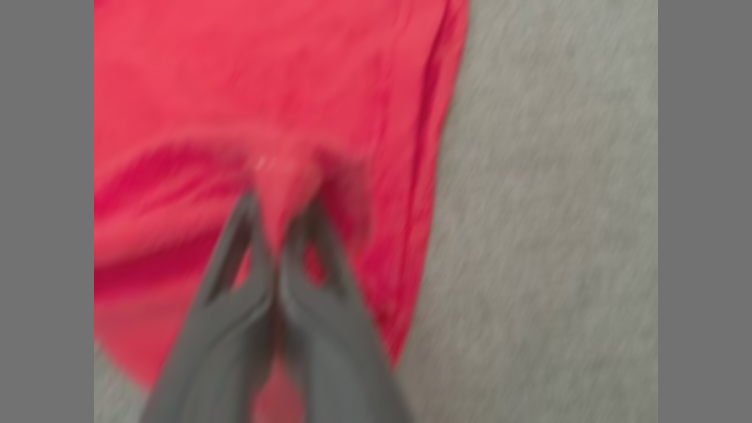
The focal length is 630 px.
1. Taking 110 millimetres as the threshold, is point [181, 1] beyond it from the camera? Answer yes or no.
Yes
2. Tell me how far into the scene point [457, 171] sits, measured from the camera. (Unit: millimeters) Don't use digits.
One hundred eighty-three millimetres
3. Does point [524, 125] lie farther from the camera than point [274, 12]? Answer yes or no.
No
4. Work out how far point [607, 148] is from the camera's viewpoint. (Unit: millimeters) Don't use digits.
One hundred seventy-eight millimetres
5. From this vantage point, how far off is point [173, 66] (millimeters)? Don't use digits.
Two hundred twenty-three millimetres
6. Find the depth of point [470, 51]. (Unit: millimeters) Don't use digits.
Two hundred five millimetres
